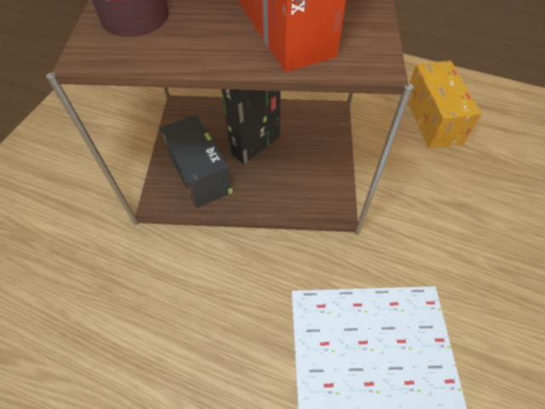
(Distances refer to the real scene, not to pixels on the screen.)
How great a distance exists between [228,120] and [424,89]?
354mm

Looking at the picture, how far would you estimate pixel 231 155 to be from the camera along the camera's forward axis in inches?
28.22

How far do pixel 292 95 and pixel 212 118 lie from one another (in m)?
0.169

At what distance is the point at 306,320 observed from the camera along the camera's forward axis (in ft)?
1.873

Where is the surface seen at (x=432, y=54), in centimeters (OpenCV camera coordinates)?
(88.2, -83.0, 225.5)

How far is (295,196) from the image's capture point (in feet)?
2.198

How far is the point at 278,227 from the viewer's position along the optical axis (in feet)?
2.120

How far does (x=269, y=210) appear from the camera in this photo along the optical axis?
65.6 centimetres

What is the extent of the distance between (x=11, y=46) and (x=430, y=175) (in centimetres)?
252.5

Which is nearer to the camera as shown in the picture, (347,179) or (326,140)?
(347,179)

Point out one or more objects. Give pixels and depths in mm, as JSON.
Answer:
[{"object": "box", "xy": [251, 121], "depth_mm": 641}]

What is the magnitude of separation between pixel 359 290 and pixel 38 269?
0.480m

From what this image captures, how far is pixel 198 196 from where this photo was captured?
63.6cm

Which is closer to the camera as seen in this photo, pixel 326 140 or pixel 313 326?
pixel 313 326

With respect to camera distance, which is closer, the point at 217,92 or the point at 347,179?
the point at 347,179

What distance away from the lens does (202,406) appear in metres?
0.514

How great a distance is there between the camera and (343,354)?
54.7cm

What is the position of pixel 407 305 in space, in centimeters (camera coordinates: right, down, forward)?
(19.2, 14.4, 58.2)
